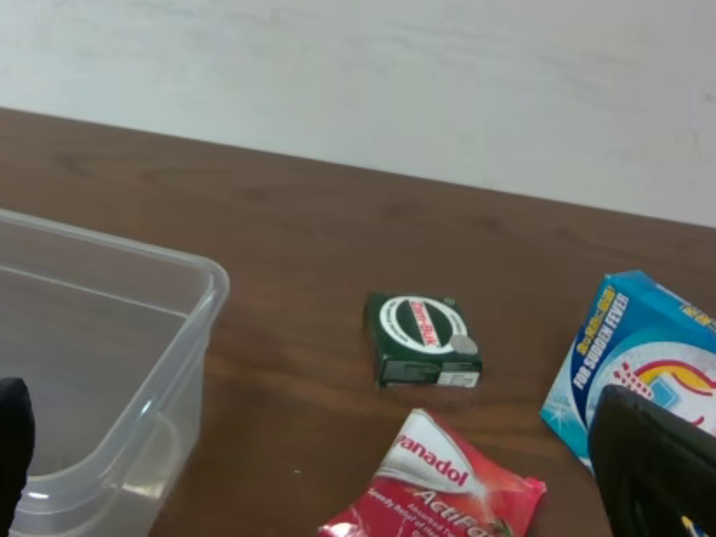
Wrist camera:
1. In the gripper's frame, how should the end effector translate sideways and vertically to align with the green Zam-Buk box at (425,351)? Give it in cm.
The in-plane displacement from the gripper axis to the green Zam-Buk box at (425,351) amounts to 7 cm right and 14 cm down.
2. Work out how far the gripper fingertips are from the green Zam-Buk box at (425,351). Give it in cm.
The gap between the jaw tips and the green Zam-Buk box is about 26 cm.
